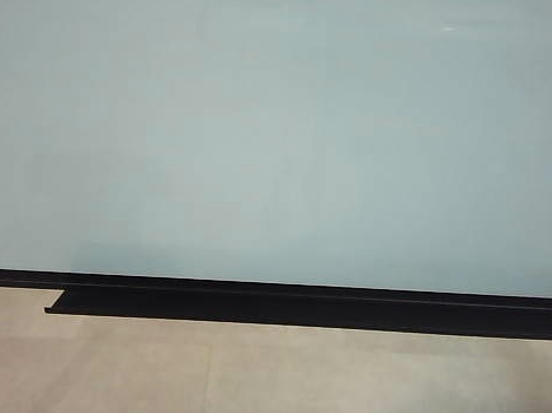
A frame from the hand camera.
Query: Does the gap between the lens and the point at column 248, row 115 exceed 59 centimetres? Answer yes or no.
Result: no
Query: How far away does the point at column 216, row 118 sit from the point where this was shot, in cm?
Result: roughly 34.2 centimetres
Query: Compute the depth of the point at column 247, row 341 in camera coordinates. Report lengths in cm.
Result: roughly 36.8 centimetres
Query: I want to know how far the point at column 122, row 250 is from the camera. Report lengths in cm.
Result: roughly 39.9 centimetres
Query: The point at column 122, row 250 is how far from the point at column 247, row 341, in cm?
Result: roughly 11.7 centimetres
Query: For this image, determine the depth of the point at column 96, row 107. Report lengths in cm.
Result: roughly 34.1 centimetres
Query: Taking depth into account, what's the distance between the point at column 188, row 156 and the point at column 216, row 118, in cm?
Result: roughly 3.4 centimetres
